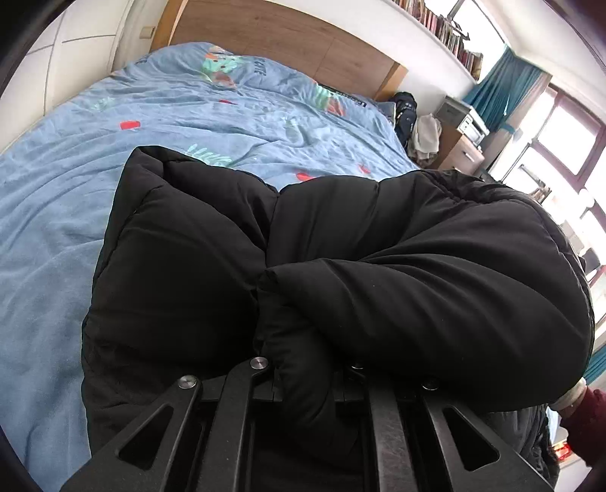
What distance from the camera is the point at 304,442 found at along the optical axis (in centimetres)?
6.7

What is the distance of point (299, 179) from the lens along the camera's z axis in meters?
0.360

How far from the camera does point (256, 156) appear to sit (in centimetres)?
35.5

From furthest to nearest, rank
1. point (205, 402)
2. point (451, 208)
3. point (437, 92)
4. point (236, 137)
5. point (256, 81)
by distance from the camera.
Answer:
point (437, 92) → point (256, 81) → point (236, 137) → point (451, 208) → point (205, 402)

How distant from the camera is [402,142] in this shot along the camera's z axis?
4.448 feet

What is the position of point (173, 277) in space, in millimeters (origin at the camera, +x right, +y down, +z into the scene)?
(-56, 9, 86)

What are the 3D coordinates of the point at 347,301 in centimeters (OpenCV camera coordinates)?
(1.4, 1.6, 7.9)

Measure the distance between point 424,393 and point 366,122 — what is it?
118.0 centimetres

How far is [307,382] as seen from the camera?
0.072m

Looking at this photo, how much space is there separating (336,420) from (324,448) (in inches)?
0.62

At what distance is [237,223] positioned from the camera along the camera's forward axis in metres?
0.115

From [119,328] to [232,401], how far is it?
65 mm

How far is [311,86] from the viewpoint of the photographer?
86.5 centimetres

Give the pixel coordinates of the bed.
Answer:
[57, 197]

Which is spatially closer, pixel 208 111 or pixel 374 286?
pixel 374 286

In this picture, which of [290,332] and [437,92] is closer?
[290,332]

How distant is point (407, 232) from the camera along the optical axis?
12.4 cm

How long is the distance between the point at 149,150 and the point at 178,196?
4.5cm
